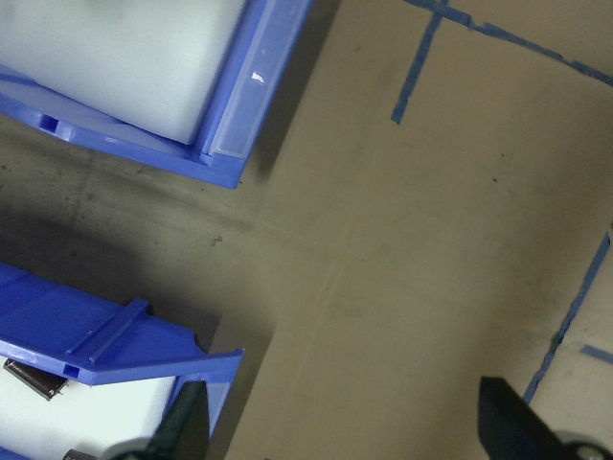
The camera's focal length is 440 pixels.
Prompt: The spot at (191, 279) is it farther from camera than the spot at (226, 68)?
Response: yes

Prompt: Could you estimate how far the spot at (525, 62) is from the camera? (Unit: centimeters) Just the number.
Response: 40

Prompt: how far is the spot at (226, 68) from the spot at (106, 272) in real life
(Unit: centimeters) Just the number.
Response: 22

